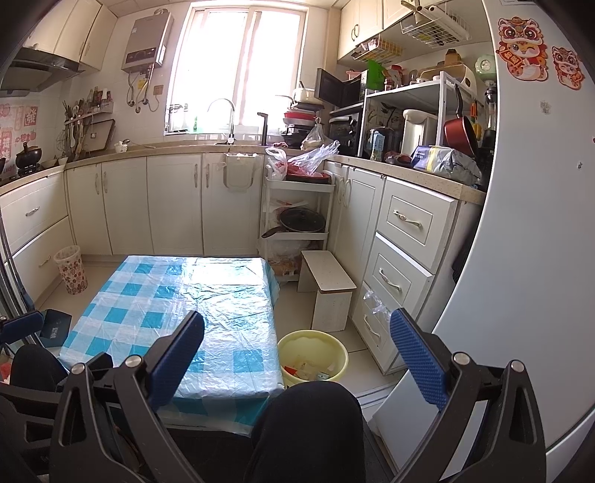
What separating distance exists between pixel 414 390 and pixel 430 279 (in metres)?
0.312

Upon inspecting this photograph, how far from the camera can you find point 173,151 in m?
1.112

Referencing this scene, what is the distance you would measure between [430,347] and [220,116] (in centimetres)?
199.1

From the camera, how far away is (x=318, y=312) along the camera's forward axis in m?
0.995

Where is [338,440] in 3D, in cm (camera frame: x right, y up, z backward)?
(4.6, -21.7, -18.9)

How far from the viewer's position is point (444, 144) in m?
0.676

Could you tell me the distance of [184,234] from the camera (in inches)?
52.87

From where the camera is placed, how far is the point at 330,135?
5.345 ft

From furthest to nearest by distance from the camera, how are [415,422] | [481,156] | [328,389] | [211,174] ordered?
[211,174]
[481,156]
[415,422]
[328,389]

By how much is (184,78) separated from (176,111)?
1.017 feet

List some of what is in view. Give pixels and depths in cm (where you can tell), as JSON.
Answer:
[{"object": "small stool", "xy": [327, 286], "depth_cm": 95.6}, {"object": "yellow basin", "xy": [336, 349], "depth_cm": 67.0}, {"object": "patterned wastebasket", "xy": [70, 269]}]

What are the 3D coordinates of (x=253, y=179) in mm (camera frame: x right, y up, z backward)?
(-246, 392, -1225)

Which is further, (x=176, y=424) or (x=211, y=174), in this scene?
(x=211, y=174)

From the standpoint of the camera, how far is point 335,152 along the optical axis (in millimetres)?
1135

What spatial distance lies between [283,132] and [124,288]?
1613 millimetres

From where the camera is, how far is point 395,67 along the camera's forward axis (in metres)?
1.154

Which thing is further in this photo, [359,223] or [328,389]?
[359,223]

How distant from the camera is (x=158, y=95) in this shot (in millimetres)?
1295
